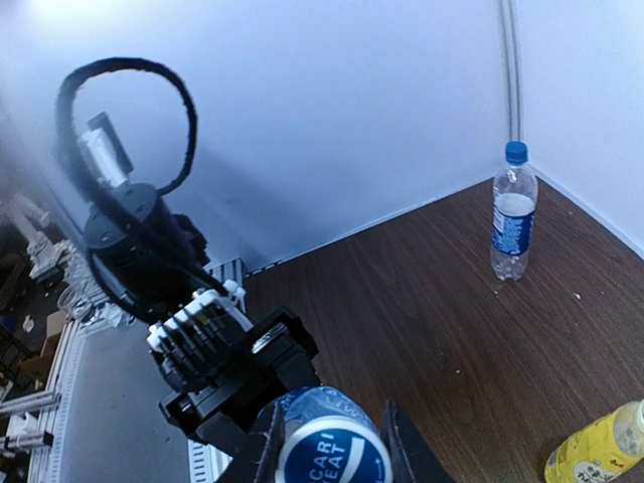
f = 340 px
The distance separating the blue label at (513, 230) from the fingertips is 44 cm.
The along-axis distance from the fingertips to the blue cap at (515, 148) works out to 33 cm.
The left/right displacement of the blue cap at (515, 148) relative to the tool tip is 23 cm right.
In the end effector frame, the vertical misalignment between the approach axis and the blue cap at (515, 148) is 4 cm up.
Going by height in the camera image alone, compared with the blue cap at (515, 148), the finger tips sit lower.
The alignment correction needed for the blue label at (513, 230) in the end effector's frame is 26 cm right and 8 cm down.
